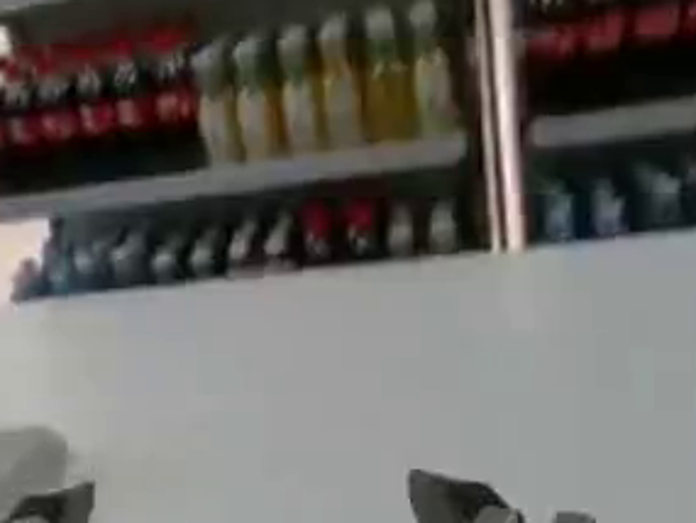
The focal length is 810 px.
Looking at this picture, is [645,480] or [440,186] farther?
[440,186]

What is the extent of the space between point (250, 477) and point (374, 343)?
151mm

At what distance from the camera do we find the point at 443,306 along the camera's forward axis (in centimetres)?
55.2

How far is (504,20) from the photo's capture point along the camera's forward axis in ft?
3.810

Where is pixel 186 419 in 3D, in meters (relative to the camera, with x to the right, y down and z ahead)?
(-0.092, 0.089, 0.448)

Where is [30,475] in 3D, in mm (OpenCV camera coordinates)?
(-167, 112, 401)

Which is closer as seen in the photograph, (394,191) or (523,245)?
(523,245)

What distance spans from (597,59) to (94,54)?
2.696 feet

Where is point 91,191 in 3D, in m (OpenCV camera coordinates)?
(-0.457, -0.124, 1.405)

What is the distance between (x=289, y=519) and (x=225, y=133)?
1098 millimetres

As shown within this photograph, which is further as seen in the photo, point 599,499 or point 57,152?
point 57,152

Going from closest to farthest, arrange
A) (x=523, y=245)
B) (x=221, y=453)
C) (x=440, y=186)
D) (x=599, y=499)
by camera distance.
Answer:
(x=599, y=499) → (x=221, y=453) → (x=523, y=245) → (x=440, y=186)

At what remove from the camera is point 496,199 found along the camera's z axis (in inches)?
49.95

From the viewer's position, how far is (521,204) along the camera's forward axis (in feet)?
4.174

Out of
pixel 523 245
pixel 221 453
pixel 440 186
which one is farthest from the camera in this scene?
pixel 440 186

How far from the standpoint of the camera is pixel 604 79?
1.346 m

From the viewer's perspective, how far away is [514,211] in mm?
1272

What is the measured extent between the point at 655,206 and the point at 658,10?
28.9 cm

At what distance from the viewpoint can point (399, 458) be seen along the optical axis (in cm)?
38.7

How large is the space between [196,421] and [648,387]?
23.6cm

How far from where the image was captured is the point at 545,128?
1.300 meters

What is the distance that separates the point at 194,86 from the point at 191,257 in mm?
300

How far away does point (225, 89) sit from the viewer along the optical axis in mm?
1375
